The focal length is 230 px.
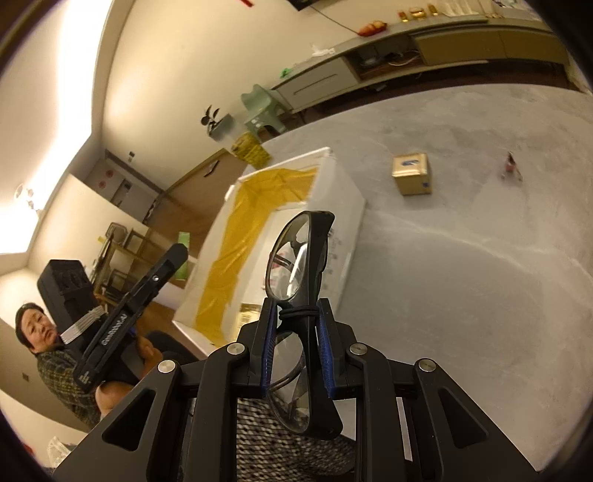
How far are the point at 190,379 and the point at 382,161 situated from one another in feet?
1.411

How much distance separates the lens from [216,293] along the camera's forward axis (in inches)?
15.87

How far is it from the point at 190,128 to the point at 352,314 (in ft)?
10.528

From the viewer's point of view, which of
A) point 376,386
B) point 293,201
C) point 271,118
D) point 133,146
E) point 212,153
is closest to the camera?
point 376,386

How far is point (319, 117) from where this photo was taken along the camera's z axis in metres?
1.656

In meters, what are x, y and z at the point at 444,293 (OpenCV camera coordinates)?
(0.177, 0.056, 0.222)

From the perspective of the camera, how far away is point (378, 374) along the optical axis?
63mm

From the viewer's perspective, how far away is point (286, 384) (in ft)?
0.323

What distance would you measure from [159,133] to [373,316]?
382.7 centimetres

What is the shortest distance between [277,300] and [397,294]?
20.1cm

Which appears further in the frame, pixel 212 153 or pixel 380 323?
pixel 212 153

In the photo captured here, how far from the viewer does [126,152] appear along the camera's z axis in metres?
3.551

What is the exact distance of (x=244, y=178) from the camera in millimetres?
425

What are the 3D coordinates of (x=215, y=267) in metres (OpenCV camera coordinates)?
(-0.145, 0.040, 0.406)

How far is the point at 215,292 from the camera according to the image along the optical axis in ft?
1.314

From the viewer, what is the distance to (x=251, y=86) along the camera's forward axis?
5.902 feet

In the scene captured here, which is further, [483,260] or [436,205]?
[436,205]

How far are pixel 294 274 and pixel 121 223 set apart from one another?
459.9cm

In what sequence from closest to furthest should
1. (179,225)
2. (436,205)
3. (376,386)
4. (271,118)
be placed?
(376,386) → (436,205) → (271,118) → (179,225)

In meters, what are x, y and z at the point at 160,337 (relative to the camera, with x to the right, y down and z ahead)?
(-0.505, 0.347, 0.706)

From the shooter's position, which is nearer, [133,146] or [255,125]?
[255,125]

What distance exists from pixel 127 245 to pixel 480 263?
4478 mm

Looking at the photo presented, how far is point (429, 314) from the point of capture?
8.76 inches
